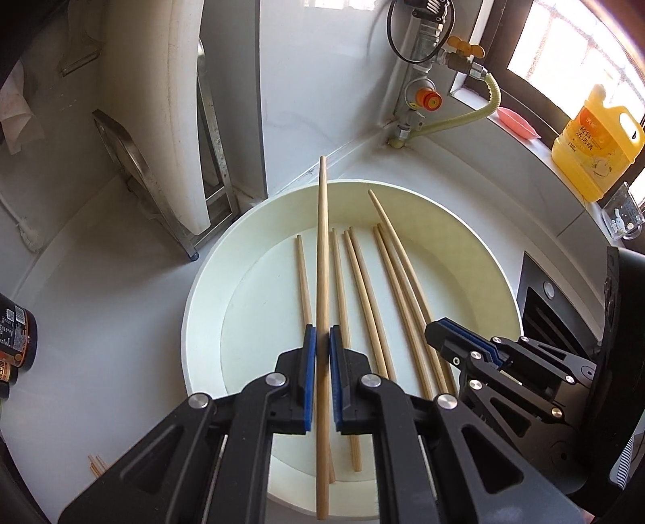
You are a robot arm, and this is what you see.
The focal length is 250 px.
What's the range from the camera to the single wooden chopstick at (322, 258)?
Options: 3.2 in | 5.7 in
5.7 in

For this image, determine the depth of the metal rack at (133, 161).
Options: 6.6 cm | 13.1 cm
13.1 cm

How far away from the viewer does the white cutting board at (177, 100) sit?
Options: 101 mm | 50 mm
101 mm

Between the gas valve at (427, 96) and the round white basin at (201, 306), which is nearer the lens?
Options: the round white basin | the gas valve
the round white basin

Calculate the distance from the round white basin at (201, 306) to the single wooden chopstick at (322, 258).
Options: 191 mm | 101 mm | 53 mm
101 mm

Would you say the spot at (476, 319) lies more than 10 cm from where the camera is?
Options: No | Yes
Yes

